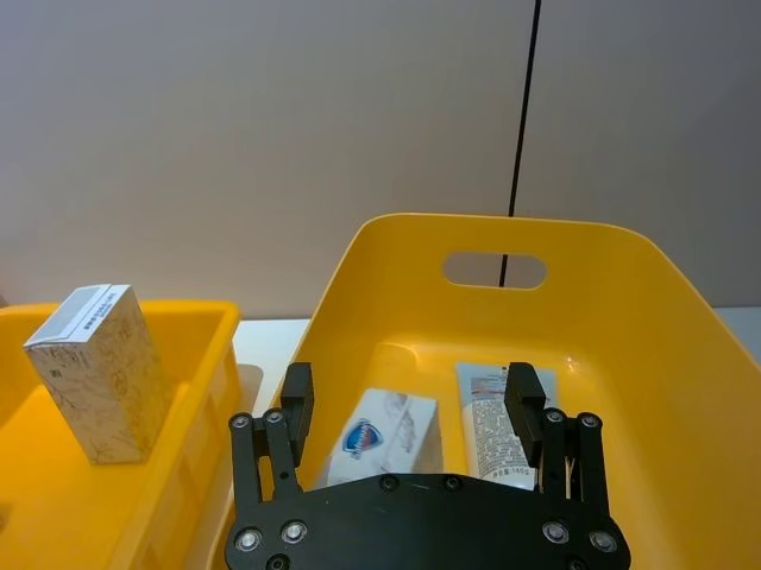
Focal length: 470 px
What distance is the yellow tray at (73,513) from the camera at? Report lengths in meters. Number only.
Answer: 0.271
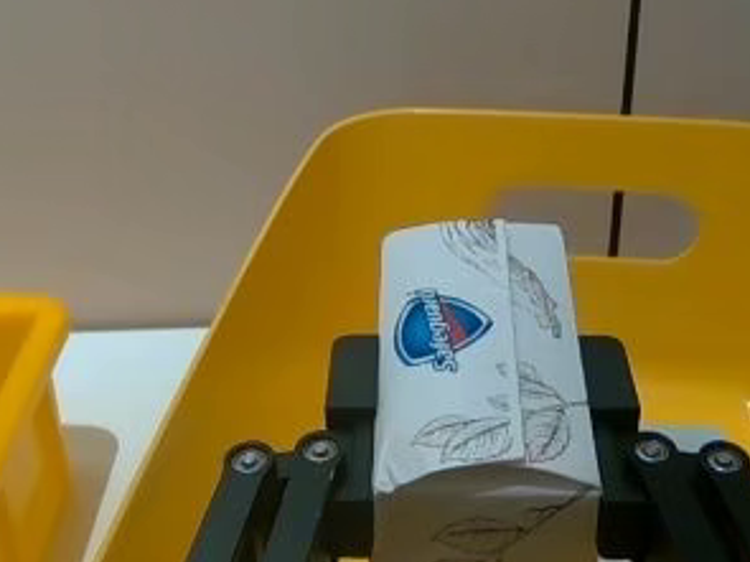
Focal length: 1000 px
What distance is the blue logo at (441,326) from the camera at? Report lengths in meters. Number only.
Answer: 0.160
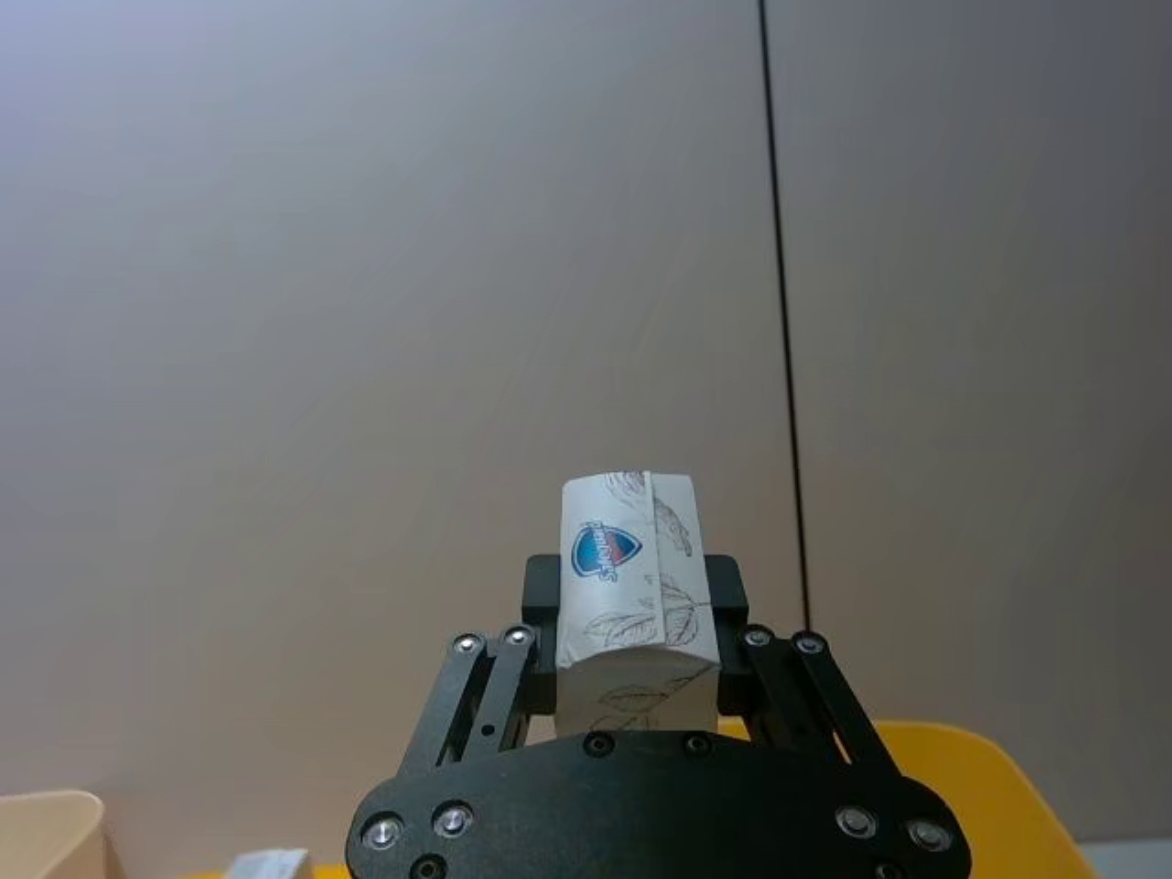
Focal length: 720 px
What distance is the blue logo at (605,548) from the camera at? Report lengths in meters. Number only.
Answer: 0.159
